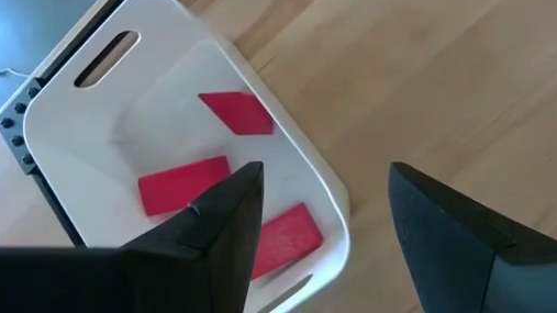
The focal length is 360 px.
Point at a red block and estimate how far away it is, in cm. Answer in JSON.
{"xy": [290, 236], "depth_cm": 25.5}
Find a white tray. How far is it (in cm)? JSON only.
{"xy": [124, 127], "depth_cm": 30.3}
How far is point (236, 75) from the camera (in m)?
0.281
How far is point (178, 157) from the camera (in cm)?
29.2
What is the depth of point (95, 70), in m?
0.256
